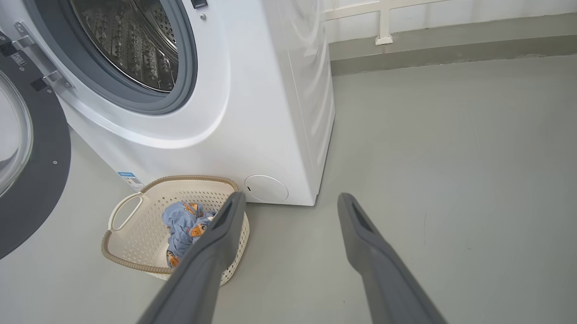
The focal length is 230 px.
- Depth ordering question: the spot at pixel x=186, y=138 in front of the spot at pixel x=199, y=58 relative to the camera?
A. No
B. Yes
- A.
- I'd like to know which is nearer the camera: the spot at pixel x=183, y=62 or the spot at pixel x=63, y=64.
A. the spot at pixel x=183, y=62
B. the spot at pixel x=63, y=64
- A.
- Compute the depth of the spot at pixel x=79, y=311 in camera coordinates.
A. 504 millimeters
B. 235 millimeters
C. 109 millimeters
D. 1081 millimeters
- A.
